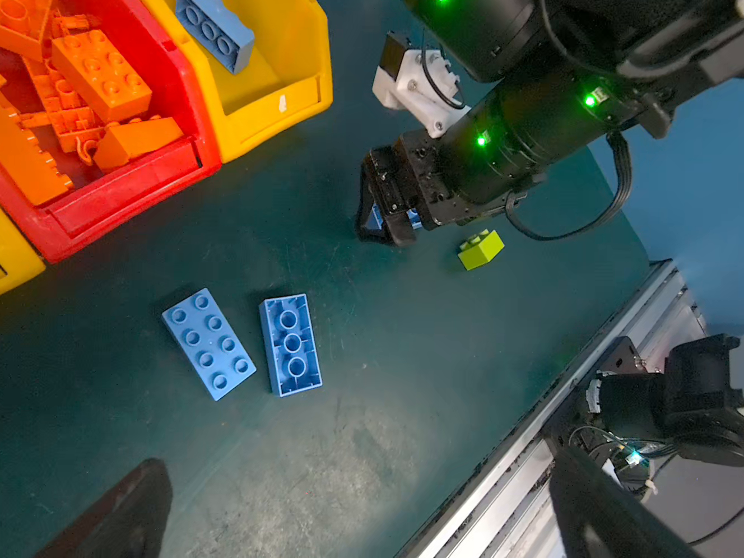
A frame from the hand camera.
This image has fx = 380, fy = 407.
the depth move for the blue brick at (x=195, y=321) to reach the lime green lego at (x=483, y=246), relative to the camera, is farther
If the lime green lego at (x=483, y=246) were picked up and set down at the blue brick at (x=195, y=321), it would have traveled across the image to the left.
